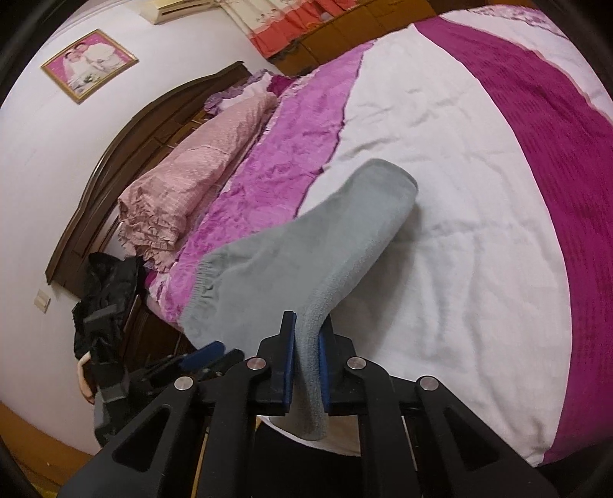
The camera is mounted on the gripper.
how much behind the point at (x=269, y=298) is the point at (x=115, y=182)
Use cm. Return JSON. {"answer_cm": 64.5}
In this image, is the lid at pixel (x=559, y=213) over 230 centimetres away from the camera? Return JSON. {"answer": null}
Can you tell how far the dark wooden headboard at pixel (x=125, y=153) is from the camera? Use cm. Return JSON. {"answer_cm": 92.1}
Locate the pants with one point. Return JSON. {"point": [307, 260]}
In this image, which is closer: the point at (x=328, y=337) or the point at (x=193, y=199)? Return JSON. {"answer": "point at (x=328, y=337)"}
